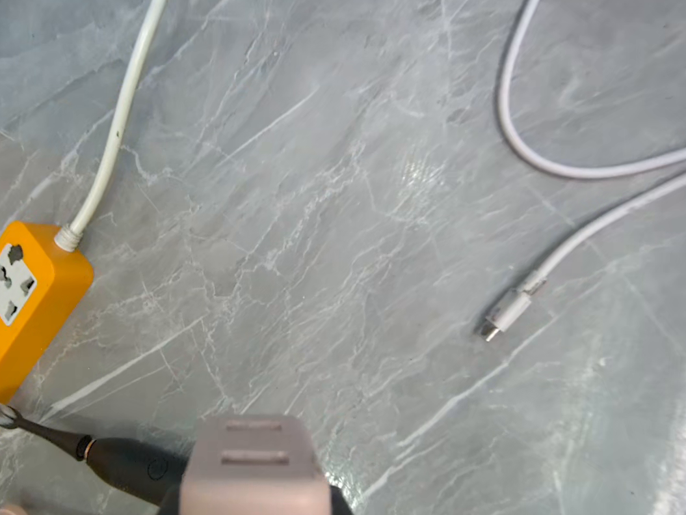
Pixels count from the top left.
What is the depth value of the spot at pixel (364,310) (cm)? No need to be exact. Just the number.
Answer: 22
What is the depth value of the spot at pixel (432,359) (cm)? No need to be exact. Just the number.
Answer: 21
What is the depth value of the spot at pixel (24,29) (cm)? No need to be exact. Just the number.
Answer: 27
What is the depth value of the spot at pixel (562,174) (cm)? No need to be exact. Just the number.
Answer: 20
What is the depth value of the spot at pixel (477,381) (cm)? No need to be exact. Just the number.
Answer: 21
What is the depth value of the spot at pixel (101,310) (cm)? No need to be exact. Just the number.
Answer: 24
